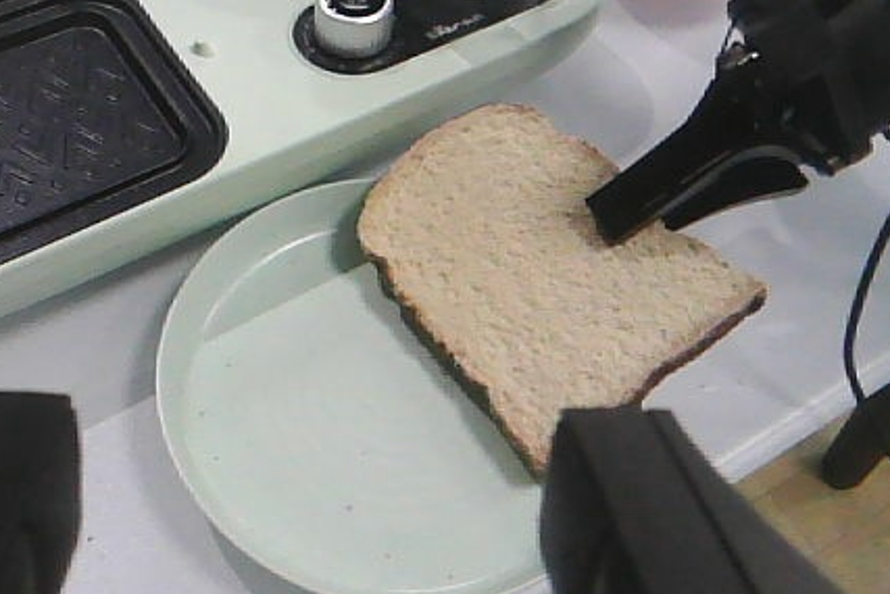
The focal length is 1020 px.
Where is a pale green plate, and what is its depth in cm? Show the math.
Location: (328, 444)
Edge pixels: (200, 505), (442, 370)
Size in the image = sqrt((442 - 200)**2 + (505 - 370)**2) = 277 px
True size ~ 10.9 cm
Distance from the camera = focal length * true size / size in the image = 1020 * 10.9 / 277 = 40.1 cm
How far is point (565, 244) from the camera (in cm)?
40.1
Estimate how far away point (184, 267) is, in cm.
43.8
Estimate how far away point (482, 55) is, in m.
0.438
